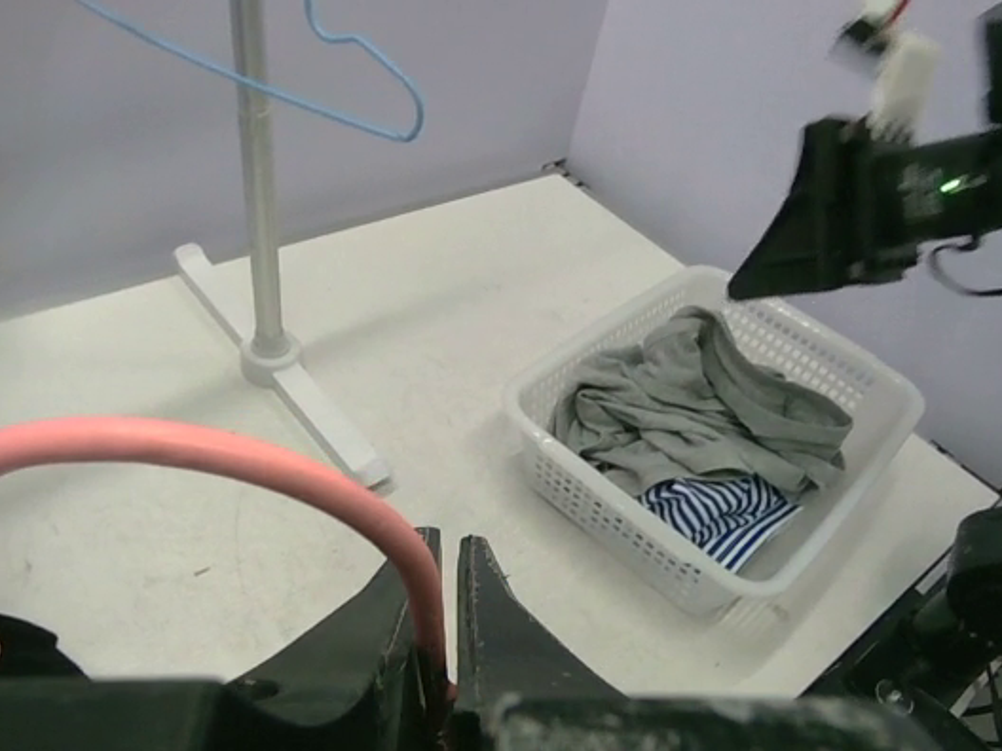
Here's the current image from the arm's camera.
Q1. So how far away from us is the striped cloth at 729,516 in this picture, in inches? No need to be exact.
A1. 24 in

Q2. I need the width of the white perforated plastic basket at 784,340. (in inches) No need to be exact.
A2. 10 in

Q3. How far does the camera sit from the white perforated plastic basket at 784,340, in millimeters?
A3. 755 mm

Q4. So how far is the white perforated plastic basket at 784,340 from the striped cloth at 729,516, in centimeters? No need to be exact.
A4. 25 cm

